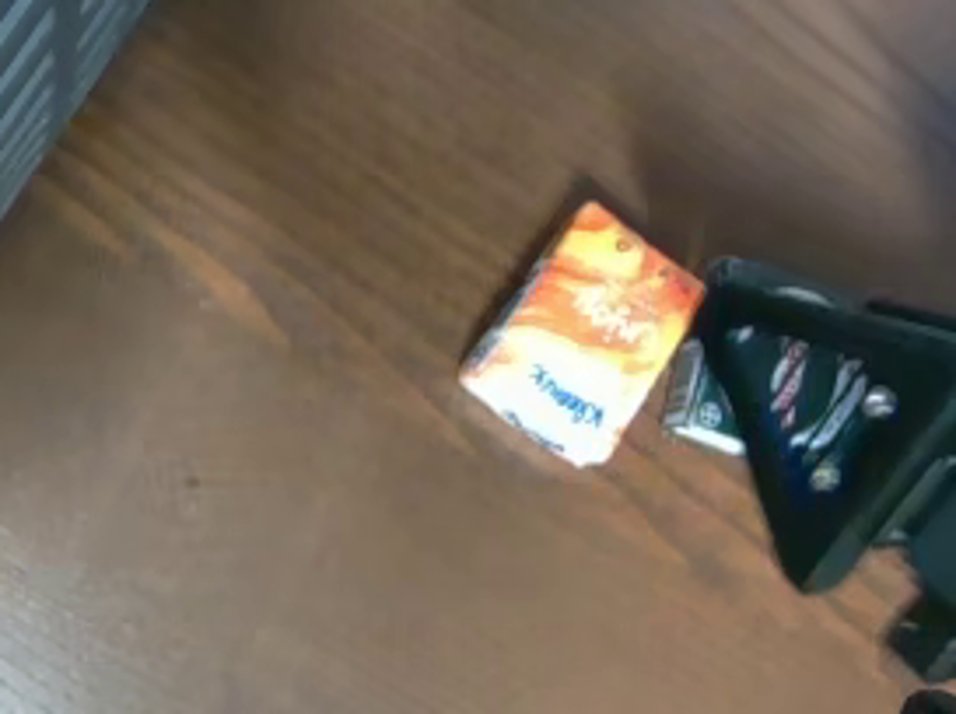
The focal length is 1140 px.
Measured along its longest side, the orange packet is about 74 mm.
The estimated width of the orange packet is 51 mm.
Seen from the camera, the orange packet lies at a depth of 368 mm.
